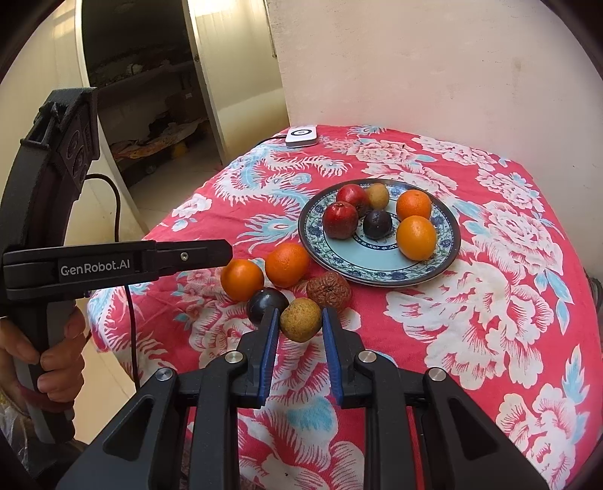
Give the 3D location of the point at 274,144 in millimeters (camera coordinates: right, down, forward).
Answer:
(-57, -224, 437)

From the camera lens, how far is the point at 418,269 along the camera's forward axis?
16.3 centimetres

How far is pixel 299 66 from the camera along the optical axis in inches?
15.42

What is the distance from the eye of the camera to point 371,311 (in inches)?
5.96

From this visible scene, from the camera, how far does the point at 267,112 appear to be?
162.2 cm

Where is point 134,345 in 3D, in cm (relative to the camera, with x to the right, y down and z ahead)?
(-14.5, 8.0, 15.0)

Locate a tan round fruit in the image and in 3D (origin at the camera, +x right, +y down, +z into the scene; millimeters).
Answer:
(300, 319), at (-1, 33, 114)

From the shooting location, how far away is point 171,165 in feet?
7.552

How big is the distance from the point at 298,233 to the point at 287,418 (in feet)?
0.520

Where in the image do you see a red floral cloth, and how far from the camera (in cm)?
(490, 302), 13.4 cm

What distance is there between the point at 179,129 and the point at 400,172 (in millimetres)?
3059

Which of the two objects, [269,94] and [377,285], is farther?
[269,94]

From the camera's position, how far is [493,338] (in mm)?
114

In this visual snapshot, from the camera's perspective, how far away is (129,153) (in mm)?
1933

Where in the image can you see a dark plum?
[264, 302]

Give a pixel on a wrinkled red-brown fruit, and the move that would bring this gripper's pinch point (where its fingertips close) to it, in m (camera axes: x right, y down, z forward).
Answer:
(329, 290), offset (0.015, -0.014, 0.012)

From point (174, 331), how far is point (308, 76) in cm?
52.7

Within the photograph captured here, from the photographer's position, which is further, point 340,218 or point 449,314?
point 340,218

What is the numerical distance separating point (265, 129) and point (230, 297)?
1.849 metres

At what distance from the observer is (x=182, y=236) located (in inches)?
9.93

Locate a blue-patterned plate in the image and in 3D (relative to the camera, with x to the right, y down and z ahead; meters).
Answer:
(445,249), at (0.120, -0.003, 0.169)

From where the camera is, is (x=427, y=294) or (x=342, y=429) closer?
(x=342, y=429)
